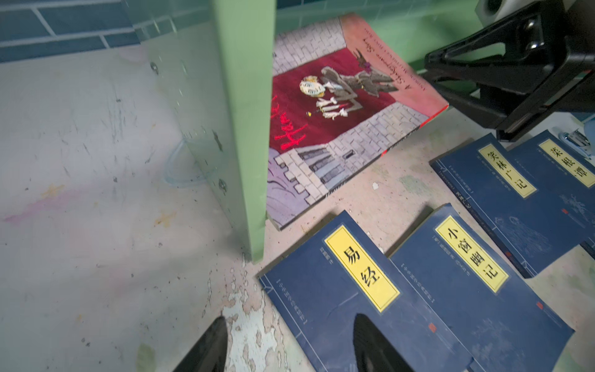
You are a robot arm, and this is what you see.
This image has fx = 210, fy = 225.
Operator: how far left or right do the fingers have to go to be in line with the yellow label located at (381,291)
A. 10.2 centimetres right
B. 10.2 centimetres left
Robot: A
Operator: Is the yellow label located at (381,291) beyond where the jaws end up after a 20 centimetres advance along their pointing direction?
A. No
B. Yes
Robot: A
